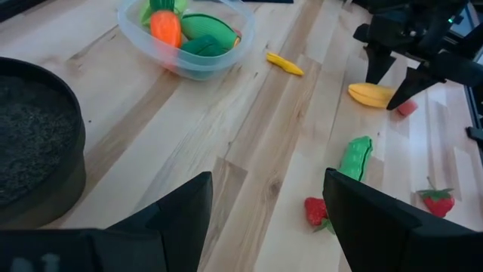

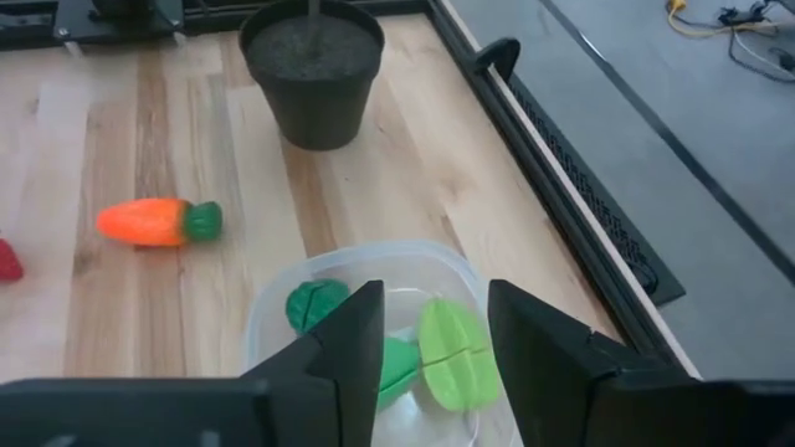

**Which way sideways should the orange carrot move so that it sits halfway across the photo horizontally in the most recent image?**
right

